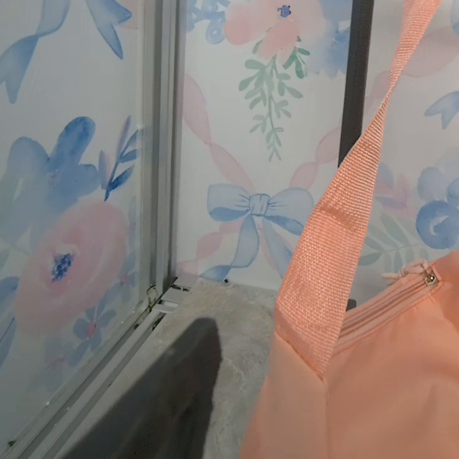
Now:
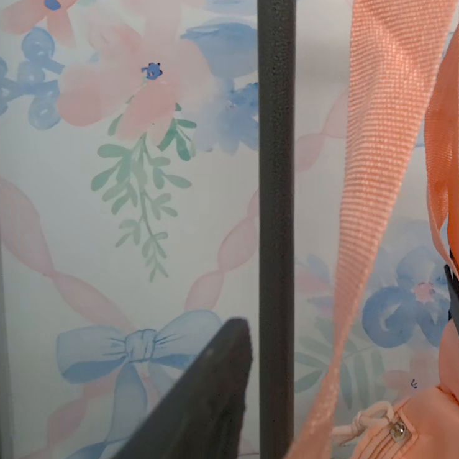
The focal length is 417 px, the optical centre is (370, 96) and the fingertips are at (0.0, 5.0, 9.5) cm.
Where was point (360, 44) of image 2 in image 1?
out of view
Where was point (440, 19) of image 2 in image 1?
out of view
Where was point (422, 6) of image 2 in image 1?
out of view
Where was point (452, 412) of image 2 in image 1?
out of view
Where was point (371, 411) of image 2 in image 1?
[412, 264]
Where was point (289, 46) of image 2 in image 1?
out of view
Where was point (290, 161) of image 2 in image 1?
[363, 81]
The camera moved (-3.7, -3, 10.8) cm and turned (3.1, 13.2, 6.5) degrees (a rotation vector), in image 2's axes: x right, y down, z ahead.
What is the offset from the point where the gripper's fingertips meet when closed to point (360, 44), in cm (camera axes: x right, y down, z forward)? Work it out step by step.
In image 1: out of view, so can't triangulate
Estimated depth ≈ 11.5 cm
Right of the camera = (x - centre x) × depth / focal length = (360 - 370) × 11.5 / 417 = -0.3 cm
Down from the camera = (y - centre y) × depth / focal length = (44 - 96) × 11.5 / 417 = -1.4 cm
Offset = (right, down, depth) - fingertips = (-0.3, -1.4, 11.5) - (0.0, 5.0, 9.5) = (-0.3, -6.4, 2.0) cm
Between the fingers? no
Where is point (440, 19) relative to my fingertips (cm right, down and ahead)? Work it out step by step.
In image 1: out of view, so can't triangulate
Estimated depth ≈ 10.8 cm
Right of the camera = (x - centre x) × depth / focal length = (440 - 370) × 10.8 / 417 = 1.8 cm
Down from the camera = (y - centre y) × depth / focal length = (19 - 96) × 10.8 / 417 = -2.0 cm
Offset = (right, down, depth) - fingertips = (1.8, -2.0, 10.8) - (0.0, 5.0, 9.5) = (1.8, -7.0, 1.3) cm
Between the fingers? no
